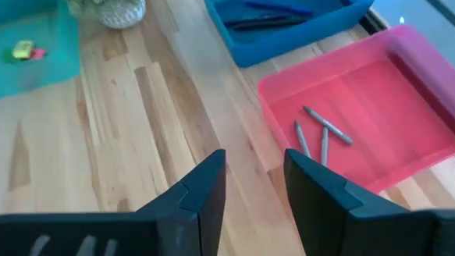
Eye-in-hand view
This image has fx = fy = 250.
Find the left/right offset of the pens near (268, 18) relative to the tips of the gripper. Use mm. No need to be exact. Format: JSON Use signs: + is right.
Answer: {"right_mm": 52}
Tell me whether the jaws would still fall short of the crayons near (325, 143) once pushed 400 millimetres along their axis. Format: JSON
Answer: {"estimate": false}
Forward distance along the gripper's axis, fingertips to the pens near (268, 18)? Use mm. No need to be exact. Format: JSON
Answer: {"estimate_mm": 399}
